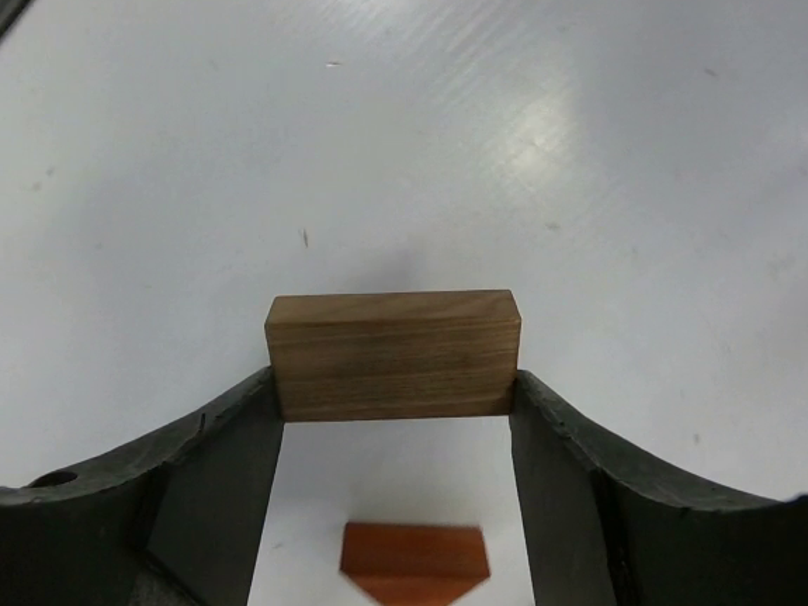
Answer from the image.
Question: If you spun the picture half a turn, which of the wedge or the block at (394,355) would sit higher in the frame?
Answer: the wedge

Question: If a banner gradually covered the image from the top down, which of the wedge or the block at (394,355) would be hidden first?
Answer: the block

